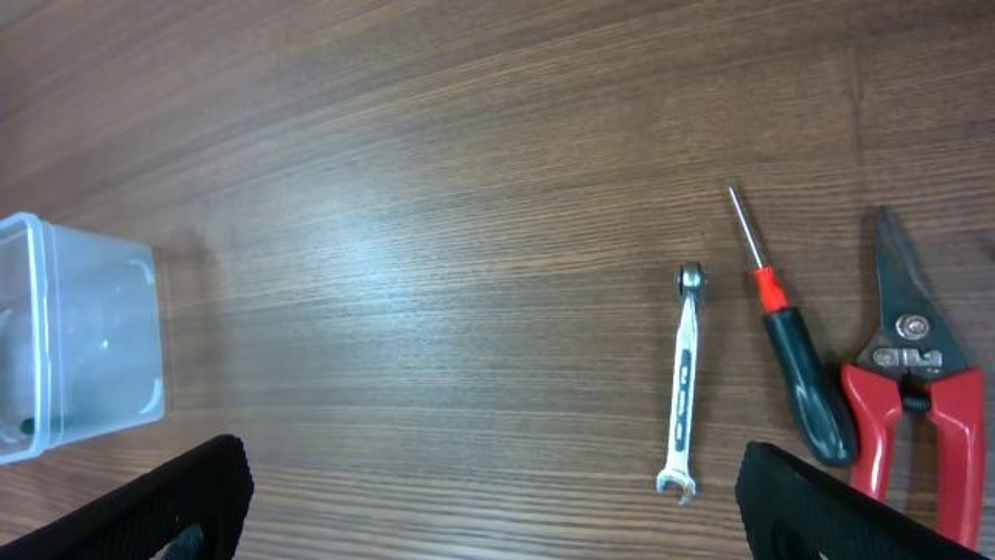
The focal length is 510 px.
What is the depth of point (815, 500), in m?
0.073
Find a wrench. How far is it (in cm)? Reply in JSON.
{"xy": [681, 383], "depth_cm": 26.4}
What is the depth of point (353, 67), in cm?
39.1
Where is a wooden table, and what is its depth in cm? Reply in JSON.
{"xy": [436, 185], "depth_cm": 35.2}
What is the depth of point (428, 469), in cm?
33.4
